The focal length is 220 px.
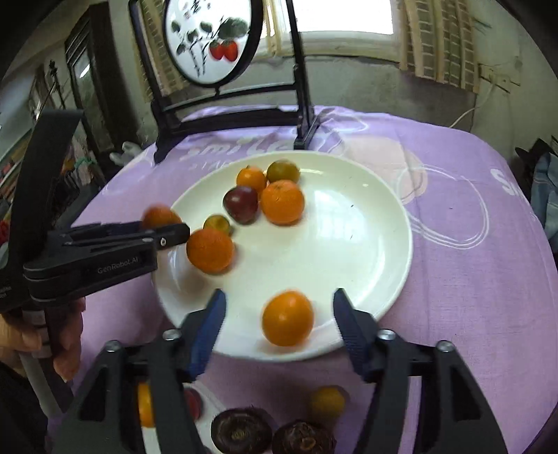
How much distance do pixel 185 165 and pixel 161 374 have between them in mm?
382

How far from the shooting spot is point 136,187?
0.352m

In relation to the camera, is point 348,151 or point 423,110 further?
point 423,110

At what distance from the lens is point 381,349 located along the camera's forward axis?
68mm

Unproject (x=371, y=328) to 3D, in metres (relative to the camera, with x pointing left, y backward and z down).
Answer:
(-0.038, -0.079, 0.038)

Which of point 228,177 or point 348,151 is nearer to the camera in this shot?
point 228,177

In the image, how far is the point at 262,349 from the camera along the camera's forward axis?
13.0 centimetres

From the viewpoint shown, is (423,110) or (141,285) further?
(423,110)

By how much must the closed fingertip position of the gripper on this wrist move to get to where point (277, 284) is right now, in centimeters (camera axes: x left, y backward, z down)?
(0.3, -5.6, 0.4)

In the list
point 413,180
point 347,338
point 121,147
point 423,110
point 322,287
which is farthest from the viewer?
point 121,147

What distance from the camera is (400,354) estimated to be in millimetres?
60

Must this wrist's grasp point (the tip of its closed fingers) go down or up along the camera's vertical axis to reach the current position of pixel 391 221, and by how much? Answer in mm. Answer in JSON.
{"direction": "up", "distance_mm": 52}

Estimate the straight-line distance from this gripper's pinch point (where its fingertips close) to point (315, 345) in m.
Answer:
0.038

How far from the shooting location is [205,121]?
15.83 inches

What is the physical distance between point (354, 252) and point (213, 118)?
0.398 m

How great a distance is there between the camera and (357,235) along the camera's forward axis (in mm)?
204

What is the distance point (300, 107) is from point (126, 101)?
1513mm

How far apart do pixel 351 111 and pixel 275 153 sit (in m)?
0.269

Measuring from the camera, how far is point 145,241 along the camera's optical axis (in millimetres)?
106

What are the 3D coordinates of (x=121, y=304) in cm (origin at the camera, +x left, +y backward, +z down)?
(18.6, -19.3, 7.8)

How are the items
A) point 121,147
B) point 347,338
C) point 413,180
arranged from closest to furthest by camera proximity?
point 347,338 → point 413,180 → point 121,147

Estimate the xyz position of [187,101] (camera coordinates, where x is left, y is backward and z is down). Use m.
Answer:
(0.201, -0.367, -0.295)

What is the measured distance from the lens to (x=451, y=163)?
25.0 cm

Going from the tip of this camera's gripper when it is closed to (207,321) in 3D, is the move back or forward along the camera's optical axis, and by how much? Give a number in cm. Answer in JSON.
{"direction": "back", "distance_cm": 4.3}

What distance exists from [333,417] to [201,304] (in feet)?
0.462

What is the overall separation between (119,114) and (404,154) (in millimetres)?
1651

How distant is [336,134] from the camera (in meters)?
0.350
